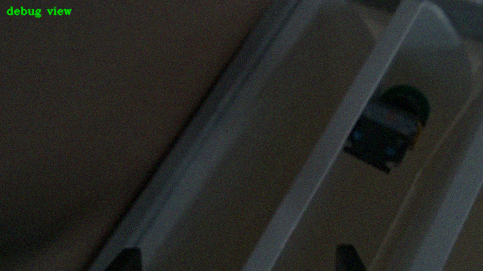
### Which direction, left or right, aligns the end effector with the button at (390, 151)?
Right.

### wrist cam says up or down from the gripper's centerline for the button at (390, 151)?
Up.

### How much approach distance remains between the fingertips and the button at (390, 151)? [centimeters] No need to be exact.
5 centimetres.

